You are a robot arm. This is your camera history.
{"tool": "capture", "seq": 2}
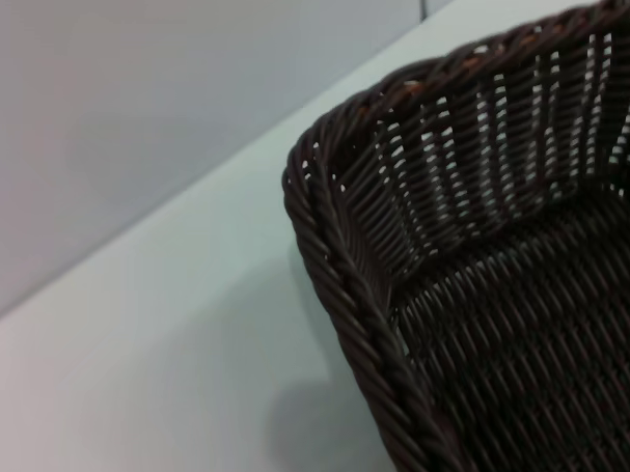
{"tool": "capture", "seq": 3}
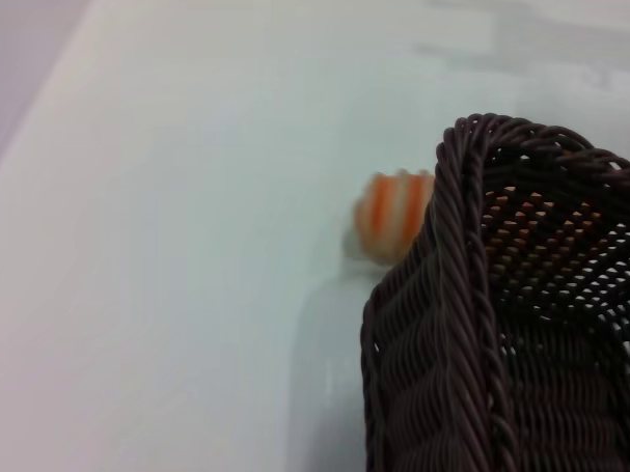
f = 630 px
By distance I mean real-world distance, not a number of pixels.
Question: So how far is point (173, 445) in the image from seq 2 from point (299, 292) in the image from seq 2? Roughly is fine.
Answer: ~0.13m

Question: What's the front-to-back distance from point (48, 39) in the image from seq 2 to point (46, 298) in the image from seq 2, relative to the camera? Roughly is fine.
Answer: Close to 0.13m.

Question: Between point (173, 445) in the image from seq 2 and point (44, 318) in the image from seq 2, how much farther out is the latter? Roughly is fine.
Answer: About 0.07m.

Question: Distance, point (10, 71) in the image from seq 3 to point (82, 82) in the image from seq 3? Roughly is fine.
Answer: Close to 0.07m.

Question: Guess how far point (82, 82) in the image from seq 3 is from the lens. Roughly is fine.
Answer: Depth: 0.56m.

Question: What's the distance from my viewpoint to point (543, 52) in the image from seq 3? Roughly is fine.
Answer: The depth is 0.59m.

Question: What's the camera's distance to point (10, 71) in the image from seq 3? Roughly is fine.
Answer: Roughly 0.57m from the viewpoint.

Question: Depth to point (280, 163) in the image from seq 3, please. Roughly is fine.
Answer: Maybe 0.51m.

